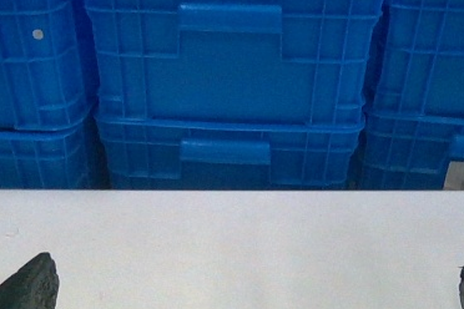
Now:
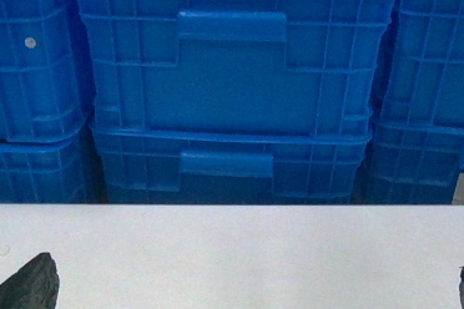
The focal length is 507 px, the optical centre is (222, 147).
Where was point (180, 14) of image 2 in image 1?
[180, 7]
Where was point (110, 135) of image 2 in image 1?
[113, 124]
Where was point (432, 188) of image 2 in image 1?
[423, 176]
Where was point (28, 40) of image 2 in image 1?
[35, 32]
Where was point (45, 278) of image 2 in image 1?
on the gripper
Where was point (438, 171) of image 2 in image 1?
[429, 159]
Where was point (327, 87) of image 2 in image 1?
[321, 78]
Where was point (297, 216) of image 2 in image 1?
[293, 200]
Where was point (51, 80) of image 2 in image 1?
[58, 70]
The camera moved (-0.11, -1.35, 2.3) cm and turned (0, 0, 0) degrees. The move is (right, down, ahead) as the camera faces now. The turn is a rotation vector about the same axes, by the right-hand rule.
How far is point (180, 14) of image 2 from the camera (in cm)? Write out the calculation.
Match in image 1: (180, 7)
Lens distortion: small
With the camera's turn undone = (180, 7) rotated by (0, 0, 0) degrees = (180, 7)
Disparity in y = 7 - 14 = -7 px, too small to triangulate
Depth by eye: about 46.6 cm
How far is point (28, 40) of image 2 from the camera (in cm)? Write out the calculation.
Match in image 1: (35, 32)
Lens distortion: small
With the camera's turn undone = (35, 32) rotated by (0, 0, 0) degrees = (35, 32)
Disparity in y = 32 - 40 = -8 px, too small to triangulate
Depth by eye: about 46.4 cm
